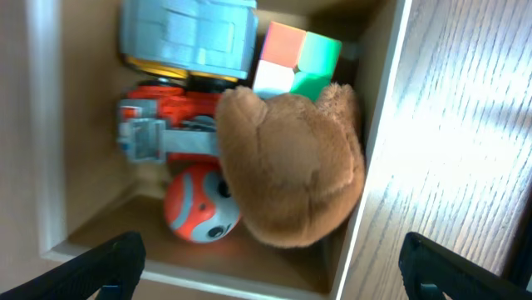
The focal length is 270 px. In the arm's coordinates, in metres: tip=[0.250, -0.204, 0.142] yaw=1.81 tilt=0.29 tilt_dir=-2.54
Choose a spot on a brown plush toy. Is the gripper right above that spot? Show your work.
Brown plush toy: pixel (293, 157)
Where the gripper would land: (274, 200)
Error right in the image ≈ 0.008 m
Error up in the image ≈ 0.022 m
Image right, in the arm's axes = (cos(yaw), sin(yaw)) = (cos(1.81), sin(1.81)) = (-0.237, 0.972)
Image up, in the arm's axes = (-sin(yaw), cos(yaw)) = (-0.972, -0.237)
Move = error right * image right + error up * image up = 0.008 * (-0.237, 0.972) + 0.022 * (-0.972, -0.237) = (-0.023, 0.003) m
New position = tip + move = (0.250, -0.204) + (-0.023, 0.003) = (0.227, -0.201) m
Length of the move = sqrt((-0.023)^2 + 0.003^2) = 0.023 m
Lined up (within 0.02 m)? 0.023 >= 0.02, so no
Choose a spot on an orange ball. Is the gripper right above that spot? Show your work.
Orange ball: pixel (202, 212)
Where the gripper would land: (274, 200)
Error right in the image ≈ -0.051 m
Error up in the image ≈ -0.024 m
Image right, in the arm's axes = (cos(yaw), sin(yaw)) = (cos(1.81), sin(1.81)) = (-0.237, 0.972)
Image up, in the arm's axes = (-sin(yaw), cos(yaw)) = (-0.972, -0.237)
Move = error right * image right + error up * image up = -0.051 * (-0.237, 0.972) + (-0.024) * (-0.972, -0.237) = (0.035, -0.044) m
New position = tip + move = (0.250, -0.204) + (0.035, -0.044) = (0.285, -0.248) m
Length of the move = sqrt(0.035^2 + (-0.044)^2) = 0.056 m
Lined up (within 0.02 m)? 0.056 >= 0.02, so no
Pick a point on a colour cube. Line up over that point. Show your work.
Colour cube: pixel (300, 53)
Where the gripper would land: (274, 200)
Error right in the image ≈ 0.011 m
Error up in the image ≈ 0.080 m
Image right, in the arm's axes = (cos(yaw), sin(yaw)) = (cos(1.81), sin(1.81)) = (-0.237, 0.972)
Image up, in the arm's axes = (-sin(yaw), cos(yaw)) = (-0.972, -0.237)
Move = error right * image right + error up * image up = 0.011 * (-0.237, 0.972) + 0.080 * (-0.972, -0.237) = (-0.080, -0.008) m
New position = tip + move = (0.250, -0.204) + (-0.080, -0.008) = (0.170, -0.212) m
Length of the move = sqrt((-0.080)^2 + (-0.008)^2) = 0.080 m
Lined up to begin with (within 0.02 m)? 0.080 >= 0.02, so no
